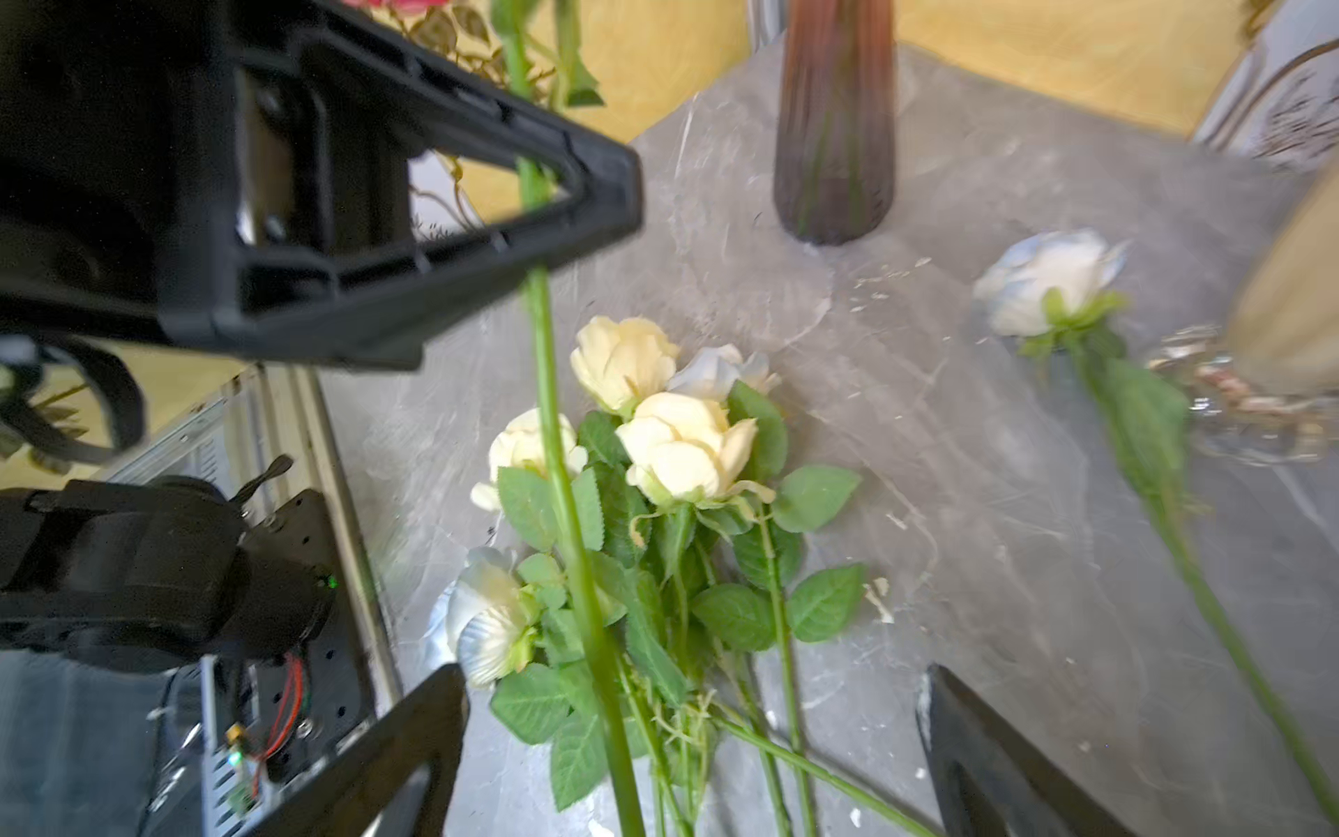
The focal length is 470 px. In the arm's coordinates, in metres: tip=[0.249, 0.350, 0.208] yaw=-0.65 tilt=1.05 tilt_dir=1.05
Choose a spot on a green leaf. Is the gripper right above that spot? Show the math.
Green leaf: at (820, 608)
Spot straight below the gripper: (764, 725)
Offset right in the image ≈ 0.036 m
Offset up in the image ≈ 0.053 m
Image right, in the arm's axes = (cos(yaw), sin(yaw)) = (cos(-0.65), sin(-0.65)) = (0.796, -0.605)
Image up, in the arm's axes = (-sin(yaw), cos(yaw)) = (0.605, 0.796)
Move = offset right × image right + offset up × image up = 0.036 × (0.796, -0.605) + 0.053 × (0.605, 0.796) = (0.061, 0.020) m
Goal = tip + move = (0.249, 0.350) + (0.061, 0.020) = (0.310, 0.370) m
Length of the move = √(0.061² + 0.020²) = 0.064 m
Lined up (within 0.02 m)? 0.064 ≥ 0.02, so no
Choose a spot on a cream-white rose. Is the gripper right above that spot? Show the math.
Cream-white rose: at (625, 353)
Spot straight below the gripper: (764, 725)
Offset right in the image ≈ -0.065 m
Offset up in the image ≈ 0.184 m
Image right, in the arm's axes = (cos(yaw), sin(yaw)) = (cos(-0.65), sin(-0.65)) = (0.796, -0.605)
Image up, in the arm's axes = (-sin(yaw), cos(yaw)) = (0.605, 0.796)
Move = offset right × image right + offset up × image up = -0.065 × (0.796, -0.605) + 0.184 × (0.605, 0.796) = (0.060, 0.186) m
Goal = tip + move = (0.249, 0.350) + (0.060, 0.186) = (0.309, 0.536) m
Length of the move = √(0.060² + 0.186²) = 0.195 m
Lined up (within 0.02 m)? 0.195 ≥ 0.02, so no
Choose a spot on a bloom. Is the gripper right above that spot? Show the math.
Bloom: at (1071, 263)
Spot straight below the gripper: (764, 725)
Offset right in the image ≈ 0.211 m
Offset up in the image ≈ 0.228 m
Image right, in the arm's axes = (cos(yaw), sin(yaw)) = (cos(-0.65), sin(-0.65)) = (0.796, -0.605)
Image up, in the arm's axes = (-sin(yaw), cos(yaw)) = (0.605, 0.796)
Move = offset right × image right + offset up × image up = 0.211 × (0.796, -0.605) + 0.228 × (0.605, 0.796) = (0.306, 0.054) m
Goal = tip + move = (0.249, 0.350) + (0.306, 0.054) = (0.555, 0.404) m
Length of the move = √(0.306² + 0.054²) = 0.311 m
Lined up (within 0.02 m)? 0.311 ≥ 0.02, so no
